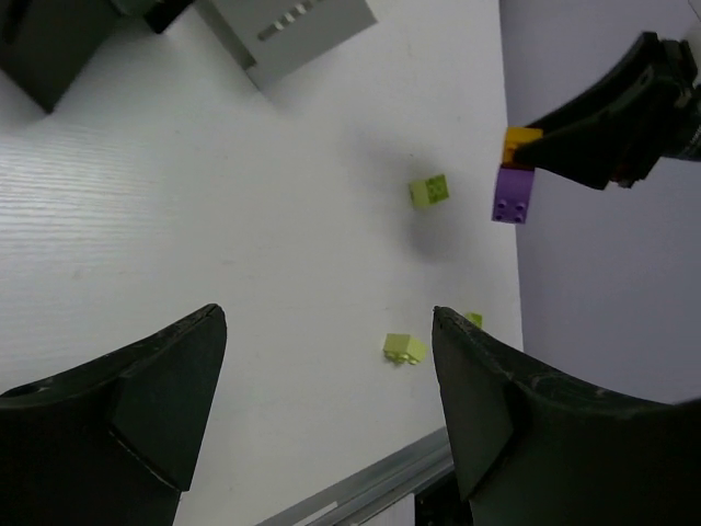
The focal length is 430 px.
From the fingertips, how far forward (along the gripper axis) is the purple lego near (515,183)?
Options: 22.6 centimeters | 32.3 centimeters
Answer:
22.6 centimeters
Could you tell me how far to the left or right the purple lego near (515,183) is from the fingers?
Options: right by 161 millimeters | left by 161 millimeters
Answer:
right by 161 millimeters
